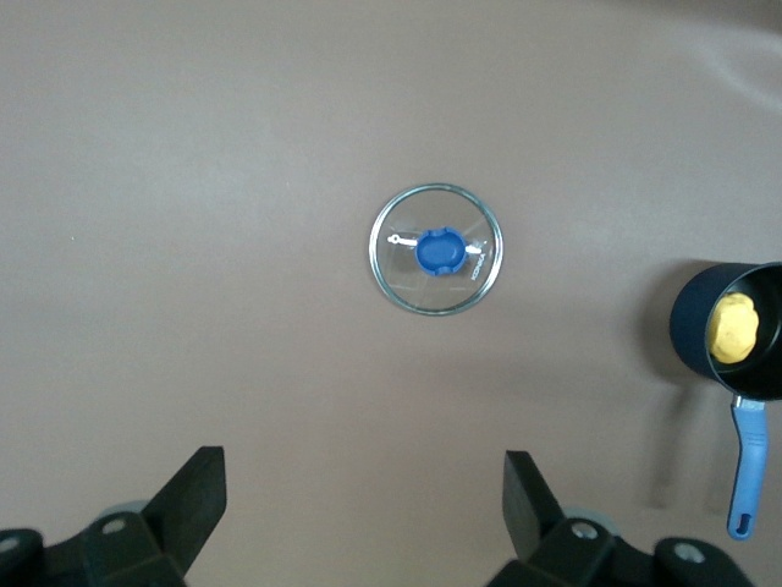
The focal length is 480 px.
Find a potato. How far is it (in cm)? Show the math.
Position in the image: (736, 332)
Opposite edges: (729, 365), (735, 293)
Size in pixels = √((735 - 729)² + (365 - 293)²) = 72 px
True size ≈ 9.4 cm
Distance from the camera = focal length × true size / size in pixels = 480 × 9.4 / 72 = 62.7 cm
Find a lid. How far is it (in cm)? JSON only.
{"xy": [435, 250], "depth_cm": 57.8}
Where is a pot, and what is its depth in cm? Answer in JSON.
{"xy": [690, 336], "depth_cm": 59.2}
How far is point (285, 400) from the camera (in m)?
0.639
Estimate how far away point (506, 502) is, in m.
0.147
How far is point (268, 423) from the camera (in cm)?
64.2
